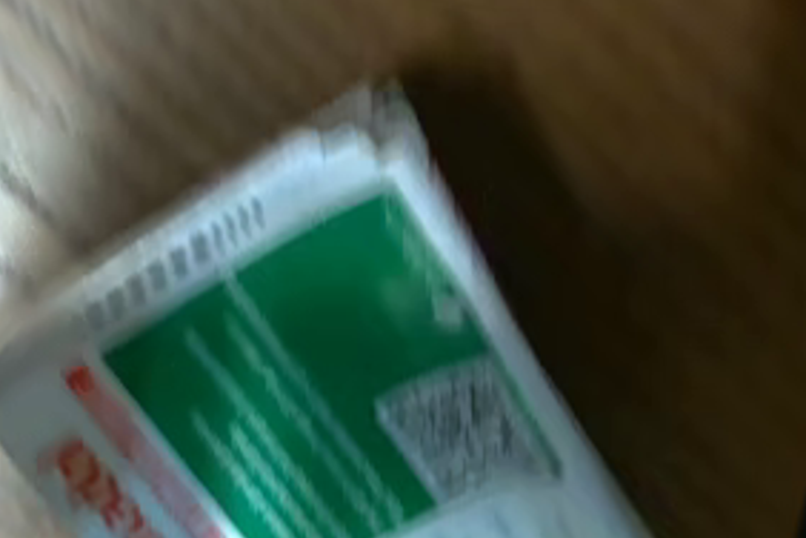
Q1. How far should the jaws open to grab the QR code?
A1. Roughly 1.2 centimeters.

